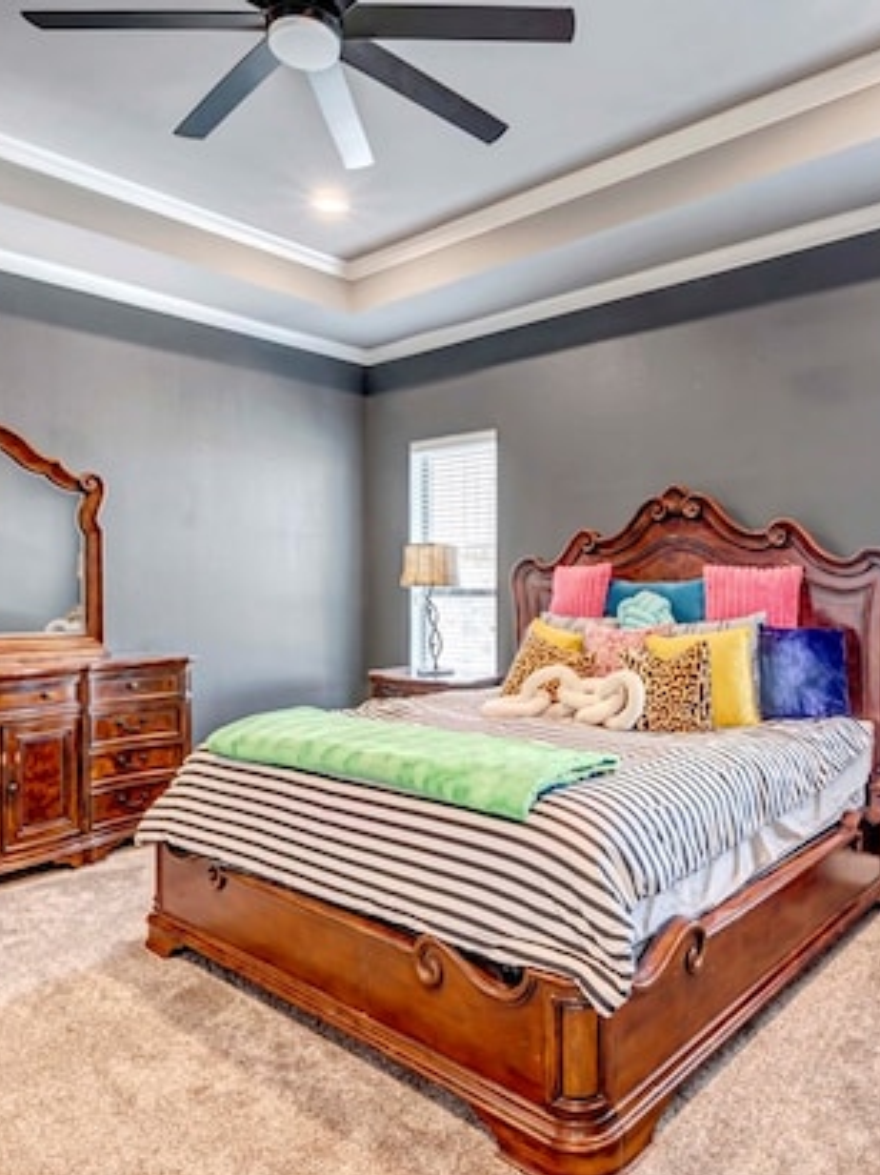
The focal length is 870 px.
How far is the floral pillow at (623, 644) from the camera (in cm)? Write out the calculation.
Edge pixels: (582, 632), (654, 632)
Real size ≈ 29.6 cm
Size in pixels = 654 − 582 = 72 px
Distance from the camera = focal length × real size ÷ size in pixels = 870 × 29.6 ÷ 72 = 357.7 cm
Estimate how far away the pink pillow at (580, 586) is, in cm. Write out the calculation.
Edge pixels: (550, 589), (609, 589)
Real size ≈ 29.4 cm
Size in pixels = 609 − 550 = 59 px
Distance from the camera = focal length × real size ÷ size in pixels = 870 × 29.4 ÷ 59 = 433.5 cm
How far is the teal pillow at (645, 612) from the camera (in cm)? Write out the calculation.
Edge pixels: (614, 616), (672, 606)
Real size ≈ 26.2 cm
Size in pixels = √((672 − 614)² + (616 − 606)²) = 59 px
Distance from the camera = focal length × real size ÷ size in pixels = 870 × 26.2 ÷ 59 = 386.3 cm
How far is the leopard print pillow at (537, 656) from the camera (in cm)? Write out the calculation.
Edge pixels: (500, 689), (586, 656)
Real size ≈ 40.3 cm
Size in pixels = √((586 − 500)² + (689 − 656)²) = 92 px
Distance from the camera = focal length × real size ÷ size in pixels = 870 × 40.3 ÷ 92 = 381.1 cm
